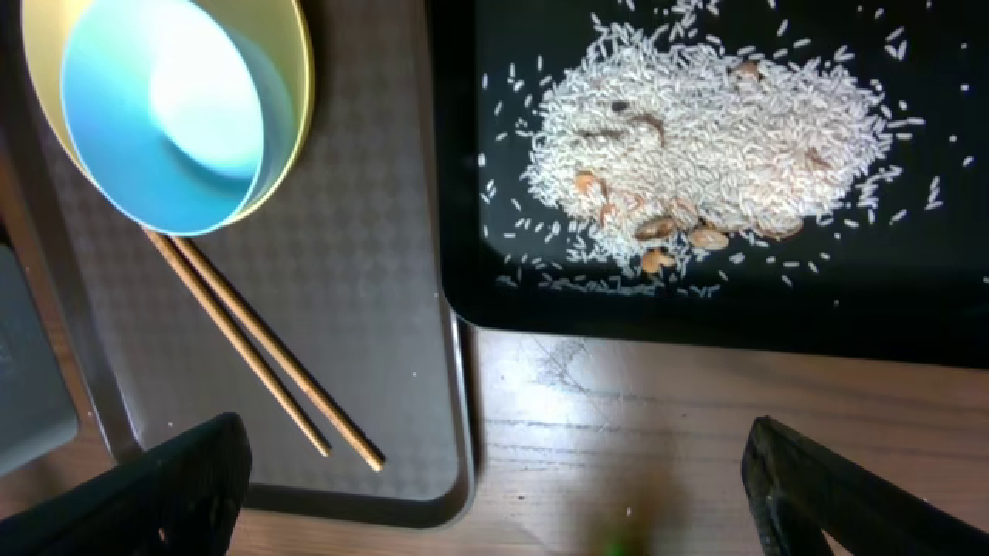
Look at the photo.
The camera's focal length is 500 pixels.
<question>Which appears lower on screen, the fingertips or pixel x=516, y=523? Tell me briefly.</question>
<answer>In the picture, pixel x=516, y=523 appears lower than the fingertips.</answer>
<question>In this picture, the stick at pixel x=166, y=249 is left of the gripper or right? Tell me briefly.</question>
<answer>The answer is left.</answer>
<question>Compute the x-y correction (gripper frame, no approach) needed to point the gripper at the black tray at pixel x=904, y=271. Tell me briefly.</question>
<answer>Go 19.7 cm to the right and 2.5 cm down.</answer>
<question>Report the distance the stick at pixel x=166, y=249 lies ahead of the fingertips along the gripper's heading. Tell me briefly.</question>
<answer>Looks like 23.2 cm.</answer>
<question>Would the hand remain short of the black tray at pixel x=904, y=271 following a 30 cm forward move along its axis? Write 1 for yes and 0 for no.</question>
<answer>0</answer>
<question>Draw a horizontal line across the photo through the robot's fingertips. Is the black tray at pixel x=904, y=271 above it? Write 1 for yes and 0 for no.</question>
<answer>1.</answer>
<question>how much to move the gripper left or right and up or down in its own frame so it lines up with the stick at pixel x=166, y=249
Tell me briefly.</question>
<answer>It's 21.5 cm to the left and 4.9 cm down.</answer>
